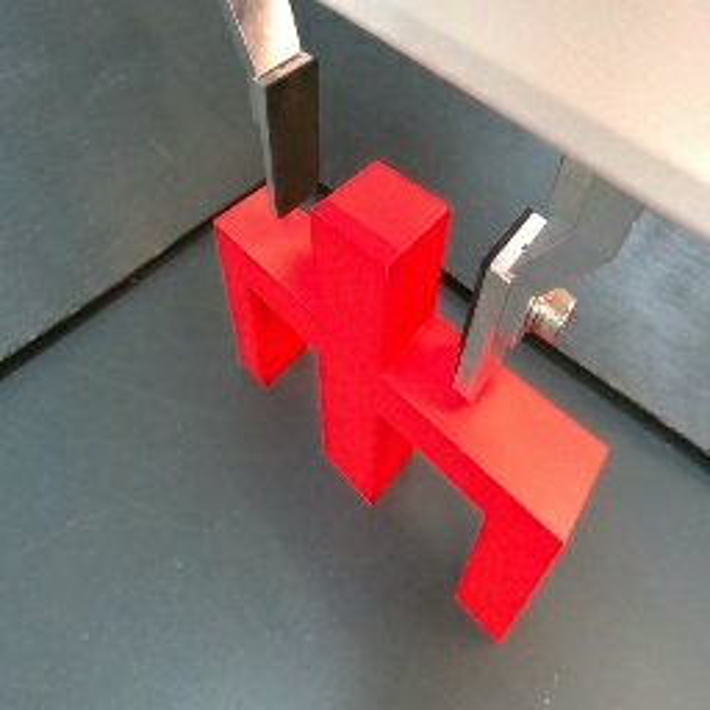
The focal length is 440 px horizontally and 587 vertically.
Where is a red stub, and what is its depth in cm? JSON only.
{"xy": [356, 278], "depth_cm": 12.8}
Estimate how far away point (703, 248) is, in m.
0.198
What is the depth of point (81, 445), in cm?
20.5
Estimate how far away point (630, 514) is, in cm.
18.9
